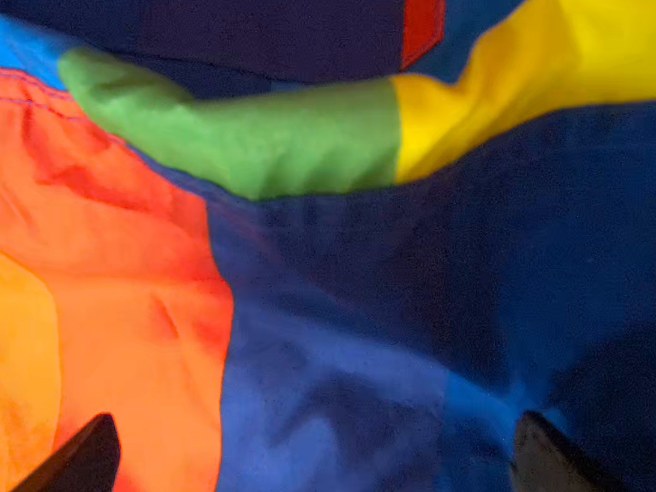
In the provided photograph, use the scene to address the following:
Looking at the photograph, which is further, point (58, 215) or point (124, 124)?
point (58, 215)

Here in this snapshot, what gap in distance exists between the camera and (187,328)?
0.127 metres

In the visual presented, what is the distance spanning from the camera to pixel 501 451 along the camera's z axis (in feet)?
0.355

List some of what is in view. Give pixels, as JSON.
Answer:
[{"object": "blue panel", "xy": [551, 297]}]

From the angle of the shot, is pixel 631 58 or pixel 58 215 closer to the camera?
pixel 631 58

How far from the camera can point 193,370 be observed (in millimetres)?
130

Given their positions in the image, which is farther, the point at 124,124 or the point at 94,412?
the point at 94,412

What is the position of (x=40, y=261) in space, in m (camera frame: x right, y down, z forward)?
(-0.095, 0.005, 0.130)

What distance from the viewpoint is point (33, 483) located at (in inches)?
2.91

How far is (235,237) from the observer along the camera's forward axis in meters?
0.112

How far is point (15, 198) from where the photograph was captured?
0.123 m

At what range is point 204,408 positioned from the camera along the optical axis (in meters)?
0.132

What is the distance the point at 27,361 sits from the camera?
147mm

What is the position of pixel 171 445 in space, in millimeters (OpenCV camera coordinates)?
(-52, 62, 139)

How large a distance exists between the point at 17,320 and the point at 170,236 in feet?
0.244

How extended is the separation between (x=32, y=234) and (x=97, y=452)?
7.4cm

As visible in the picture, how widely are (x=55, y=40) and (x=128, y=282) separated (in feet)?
0.226

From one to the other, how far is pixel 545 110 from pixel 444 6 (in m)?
0.035
